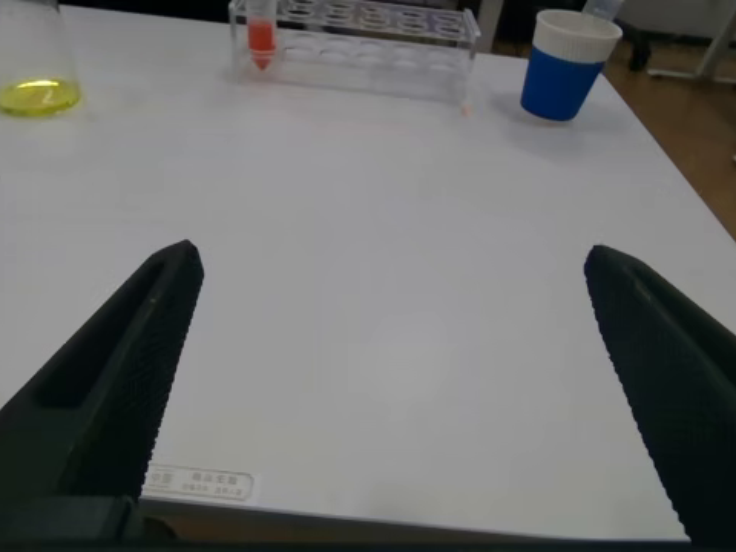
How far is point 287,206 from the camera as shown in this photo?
363 millimetres

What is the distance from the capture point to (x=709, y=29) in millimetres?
3123

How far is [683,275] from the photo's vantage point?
1.169 feet

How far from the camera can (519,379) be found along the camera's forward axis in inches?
10.75

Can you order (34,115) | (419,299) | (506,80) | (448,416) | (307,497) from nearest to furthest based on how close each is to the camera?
1. (307,497)
2. (448,416)
3. (419,299)
4. (34,115)
5. (506,80)

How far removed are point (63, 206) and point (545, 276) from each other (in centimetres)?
33.1

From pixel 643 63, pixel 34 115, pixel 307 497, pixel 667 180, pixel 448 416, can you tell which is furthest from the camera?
pixel 643 63

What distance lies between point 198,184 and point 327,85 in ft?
0.715

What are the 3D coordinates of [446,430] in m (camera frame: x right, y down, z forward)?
(0.039, 0.076, 0.245)

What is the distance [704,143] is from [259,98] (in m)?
2.335

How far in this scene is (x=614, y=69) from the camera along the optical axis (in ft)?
8.926

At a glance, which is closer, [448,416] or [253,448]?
[253,448]

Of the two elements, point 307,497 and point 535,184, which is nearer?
point 307,497

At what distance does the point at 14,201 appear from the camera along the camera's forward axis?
13.09 inches

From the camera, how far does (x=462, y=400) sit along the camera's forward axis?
0.259 meters

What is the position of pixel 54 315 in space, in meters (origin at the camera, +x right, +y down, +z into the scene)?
(-0.172, 0.021, 0.266)

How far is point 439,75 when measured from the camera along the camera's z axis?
21.01 inches

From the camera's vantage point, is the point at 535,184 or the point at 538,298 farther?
the point at 535,184

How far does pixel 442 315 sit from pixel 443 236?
77mm

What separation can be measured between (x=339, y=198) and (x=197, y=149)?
13.1 cm

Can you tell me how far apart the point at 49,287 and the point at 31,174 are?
131 millimetres

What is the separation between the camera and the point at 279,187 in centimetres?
37.9

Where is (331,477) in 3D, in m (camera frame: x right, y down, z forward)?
(-0.016, 0.090, 0.221)
